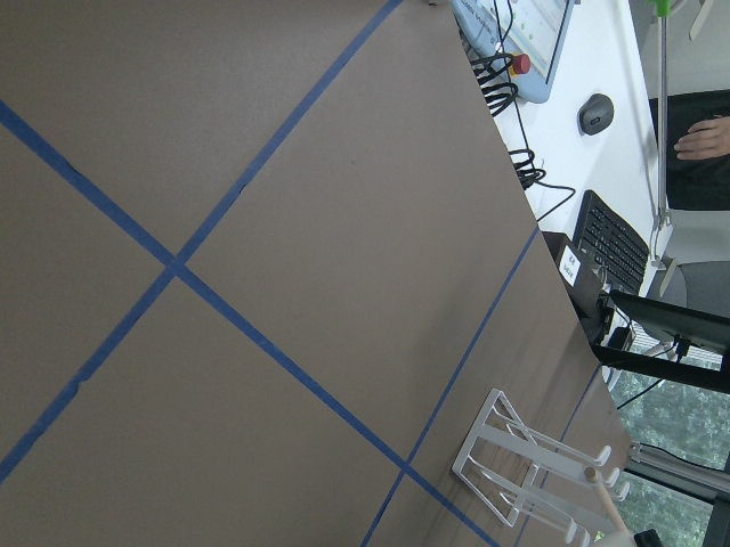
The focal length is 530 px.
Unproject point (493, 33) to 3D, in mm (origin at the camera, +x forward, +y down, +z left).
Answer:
(756, -347, -182)

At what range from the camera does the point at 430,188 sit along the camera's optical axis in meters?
0.60

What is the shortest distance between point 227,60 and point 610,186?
105.6 cm

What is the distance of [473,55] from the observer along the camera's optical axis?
29.36 inches

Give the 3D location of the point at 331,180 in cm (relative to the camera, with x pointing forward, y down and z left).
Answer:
(49.5, -9.0, 3.2)

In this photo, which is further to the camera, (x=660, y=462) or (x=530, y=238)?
(x=660, y=462)

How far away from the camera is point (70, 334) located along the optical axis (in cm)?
35.4

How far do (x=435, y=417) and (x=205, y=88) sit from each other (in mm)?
473

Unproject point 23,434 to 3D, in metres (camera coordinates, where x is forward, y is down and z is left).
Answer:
(0.343, 0.103, 0.222)

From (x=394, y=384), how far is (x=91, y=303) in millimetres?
344

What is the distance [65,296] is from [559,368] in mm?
796

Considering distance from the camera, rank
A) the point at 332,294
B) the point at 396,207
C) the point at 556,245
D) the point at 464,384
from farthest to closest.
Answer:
the point at 556,245
the point at 464,384
the point at 396,207
the point at 332,294

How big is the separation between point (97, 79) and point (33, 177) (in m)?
0.08

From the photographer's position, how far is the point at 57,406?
35.4cm

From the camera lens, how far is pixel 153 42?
36.4cm

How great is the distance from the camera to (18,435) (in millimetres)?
340

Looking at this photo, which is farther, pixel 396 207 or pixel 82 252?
pixel 396 207

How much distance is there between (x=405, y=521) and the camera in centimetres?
66.0

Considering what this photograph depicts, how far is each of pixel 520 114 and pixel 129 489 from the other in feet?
2.63

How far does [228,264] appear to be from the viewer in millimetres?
432

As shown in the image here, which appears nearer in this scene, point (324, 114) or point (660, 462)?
point (324, 114)

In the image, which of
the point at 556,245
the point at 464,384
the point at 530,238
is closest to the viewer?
the point at 464,384

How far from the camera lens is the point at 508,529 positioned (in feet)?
2.86
